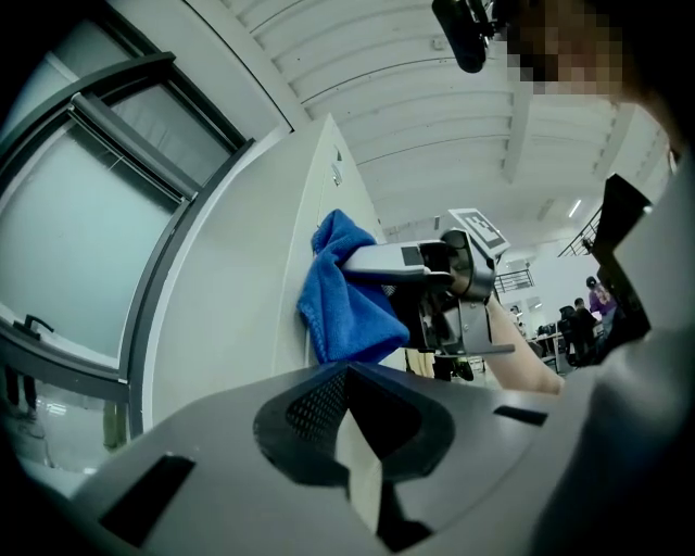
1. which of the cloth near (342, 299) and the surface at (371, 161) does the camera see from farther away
Probably the surface at (371, 161).
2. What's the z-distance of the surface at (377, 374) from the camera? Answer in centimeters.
About 8.5cm.
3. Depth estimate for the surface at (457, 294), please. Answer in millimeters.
Its depth is about 130mm.
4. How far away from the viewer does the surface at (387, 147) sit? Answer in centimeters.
Approximately 133.2cm.
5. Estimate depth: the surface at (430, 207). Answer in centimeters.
The depth is 174.1cm.
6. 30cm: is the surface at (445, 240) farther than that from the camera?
no
